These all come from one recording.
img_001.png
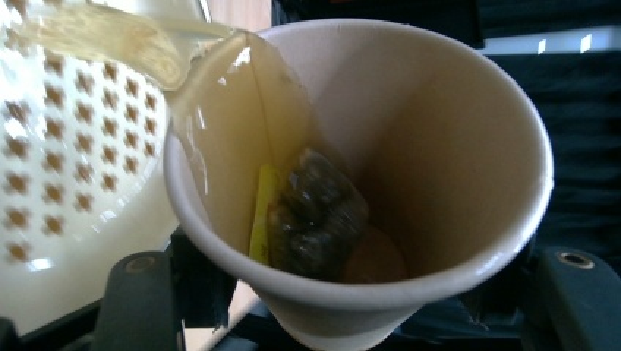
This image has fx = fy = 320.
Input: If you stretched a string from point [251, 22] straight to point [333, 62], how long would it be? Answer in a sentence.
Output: The distance from point [251, 22] to point [333, 62] is 0.376 m.
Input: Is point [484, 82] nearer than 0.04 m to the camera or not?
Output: no
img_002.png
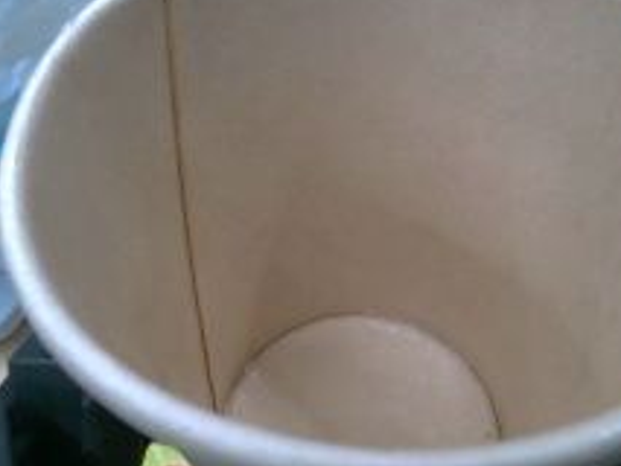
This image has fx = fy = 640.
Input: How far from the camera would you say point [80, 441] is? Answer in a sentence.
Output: Seen from the camera, point [80, 441] lies at a depth of 0.071 m.
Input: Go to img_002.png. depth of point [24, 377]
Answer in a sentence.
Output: The distance from the camera to point [24, 377] is 0.069 m.
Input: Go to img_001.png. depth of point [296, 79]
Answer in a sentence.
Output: The z-distance from the camera to point [296, 79] is 0.095 m.
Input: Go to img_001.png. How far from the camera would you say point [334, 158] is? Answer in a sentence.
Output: Relative to the camera, point [334, 158] sits at a depth of 0.132 m.
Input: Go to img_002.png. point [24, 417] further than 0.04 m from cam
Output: yes
